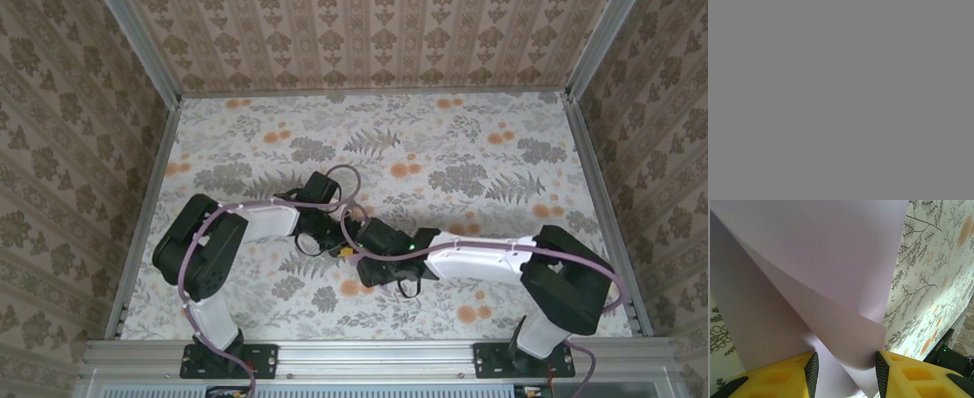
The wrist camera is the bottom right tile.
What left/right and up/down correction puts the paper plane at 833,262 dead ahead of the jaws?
left by 6 mm / up by 54 mm
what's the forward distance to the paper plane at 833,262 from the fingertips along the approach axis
around 10 mm
